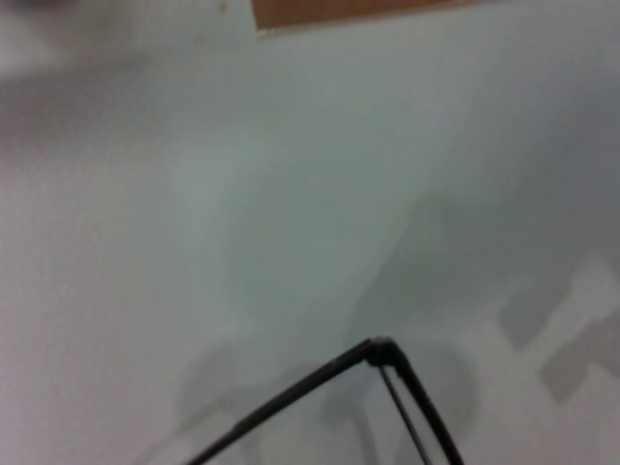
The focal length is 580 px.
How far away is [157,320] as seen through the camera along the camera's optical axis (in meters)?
0.177

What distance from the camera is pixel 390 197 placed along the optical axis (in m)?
0.200

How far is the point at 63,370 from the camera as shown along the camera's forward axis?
16.9 cm

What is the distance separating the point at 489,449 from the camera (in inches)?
8.36

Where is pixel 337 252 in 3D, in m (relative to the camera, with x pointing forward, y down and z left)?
(0.195, 0.006, -0.007)

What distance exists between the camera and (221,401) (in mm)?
184

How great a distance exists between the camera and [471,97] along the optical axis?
0.683 ft

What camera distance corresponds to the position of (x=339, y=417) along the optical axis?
0.197 metres

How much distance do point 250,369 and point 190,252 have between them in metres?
0.042

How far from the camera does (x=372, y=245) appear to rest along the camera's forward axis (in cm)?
19.9

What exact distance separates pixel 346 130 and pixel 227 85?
0.041m

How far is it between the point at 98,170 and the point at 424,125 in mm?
107

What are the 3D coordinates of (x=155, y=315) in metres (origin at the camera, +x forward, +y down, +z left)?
(0.177, 0.024, 0.048)

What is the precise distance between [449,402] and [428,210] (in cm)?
6.8

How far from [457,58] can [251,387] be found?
132mm

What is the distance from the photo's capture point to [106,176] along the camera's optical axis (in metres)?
0.171

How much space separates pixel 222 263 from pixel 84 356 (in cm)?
4.7

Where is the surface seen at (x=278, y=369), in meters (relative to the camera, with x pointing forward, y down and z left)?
(0.190, 0.044, 0.012)
